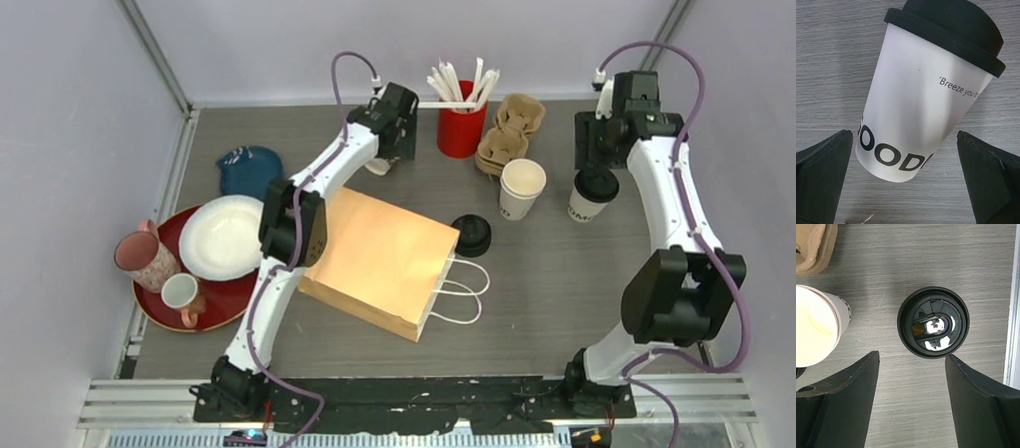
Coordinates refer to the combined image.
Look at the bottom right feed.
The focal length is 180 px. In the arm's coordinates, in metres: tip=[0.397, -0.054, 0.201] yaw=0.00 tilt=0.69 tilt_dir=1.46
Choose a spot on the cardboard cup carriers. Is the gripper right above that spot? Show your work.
Cardboard cup carriers: pixel (799, 247)
Spot straight below the gripper: (906, 339)
Offset right in the image: about -0.145 m
Offset up in the image: about 0.117 m
Image right, in the arm's axes = (cos(yaw), sin(yaw)) = (cos(0.00), sin(0.00)) = (1.000, 0.000)
Image up, in the arm's axes = (-sin(yaw), cos(yaw)) = (0.000, 1.000)
Move = offset right * image right + offset up * image up = -0.145 * (1.000, 0.000) + 0.117 * (0.000, 1.000) = (-0.145, 0.117) m
New position = tip + move = (0.397, -0.054) + (-0.145, 0.117) = (0.252, 0.063) m
Distance to move = sqrt((-0.145)^2 + 0.117^2) = 0.186 m
Lined up (within 0.02 m)? 0.186 >= 0.02, so no
